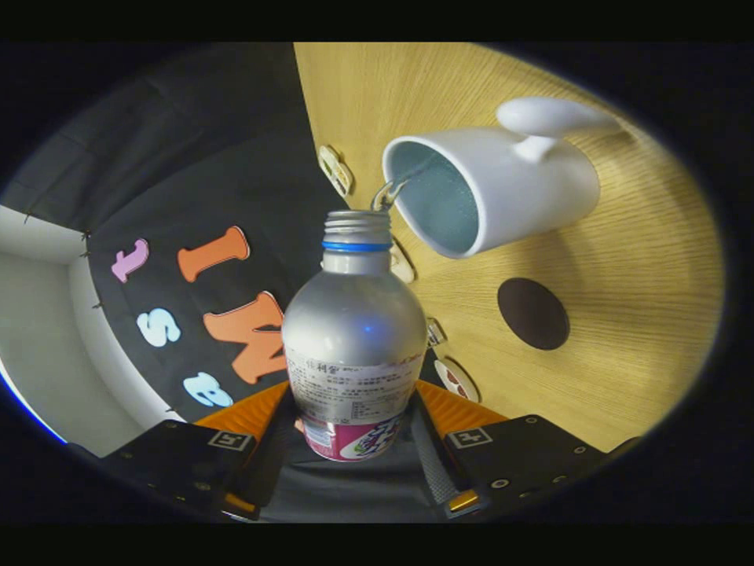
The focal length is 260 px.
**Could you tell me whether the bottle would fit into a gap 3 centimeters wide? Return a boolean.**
false

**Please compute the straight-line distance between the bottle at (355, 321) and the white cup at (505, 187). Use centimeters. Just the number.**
9.5

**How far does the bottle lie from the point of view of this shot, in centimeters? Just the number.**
9.2

